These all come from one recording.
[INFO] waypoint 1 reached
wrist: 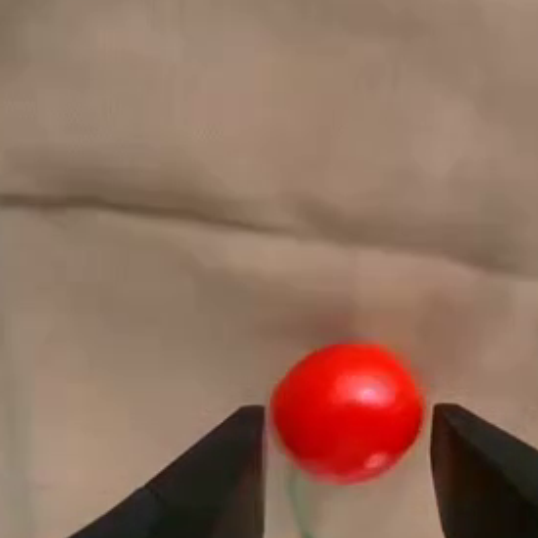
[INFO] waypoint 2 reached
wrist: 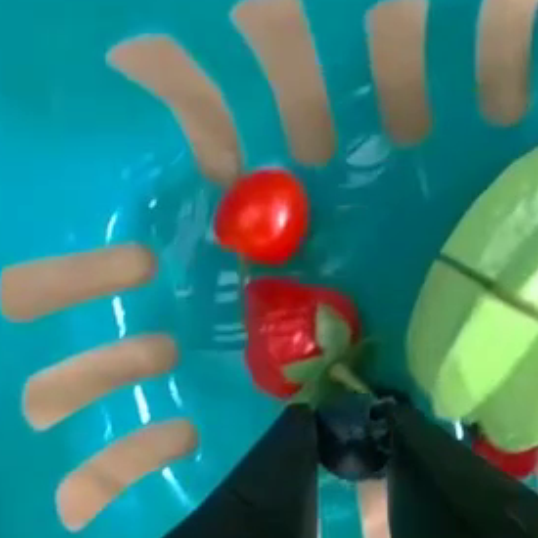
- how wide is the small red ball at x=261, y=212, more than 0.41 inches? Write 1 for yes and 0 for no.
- 1
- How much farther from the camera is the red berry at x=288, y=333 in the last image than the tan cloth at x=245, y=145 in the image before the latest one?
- 2.3 inches
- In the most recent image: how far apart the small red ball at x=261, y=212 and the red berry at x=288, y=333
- 1.2 inches
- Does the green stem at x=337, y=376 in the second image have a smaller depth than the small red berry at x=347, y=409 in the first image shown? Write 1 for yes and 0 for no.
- 0
